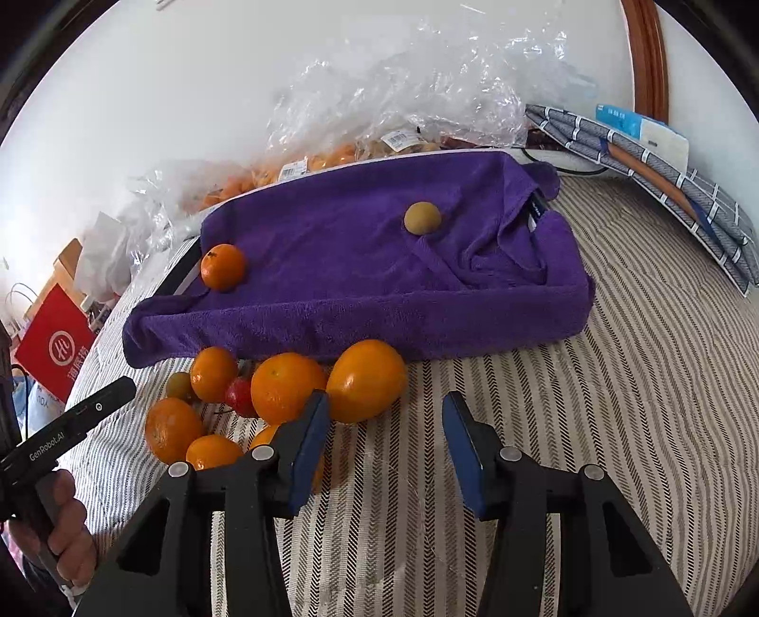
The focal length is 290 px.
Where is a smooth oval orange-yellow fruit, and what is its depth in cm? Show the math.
Pixel: (367, 378)
Opposite edges: (341, 355), (385, 409)
Apparent size = √((385 − 341)² + (409 − 355)²) = 70 px
Physical size ≈ 3.1 cm
Depth = focal length × physical size / apparent size = 290 × 3.1 / 70 = 12.8 cm
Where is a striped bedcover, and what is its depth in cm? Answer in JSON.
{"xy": [554, 397], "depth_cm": 11.9}
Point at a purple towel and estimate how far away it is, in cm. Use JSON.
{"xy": [338, 273], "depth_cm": 20.7}
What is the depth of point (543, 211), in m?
0.166
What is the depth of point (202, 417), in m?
0.156
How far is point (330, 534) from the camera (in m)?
0.101
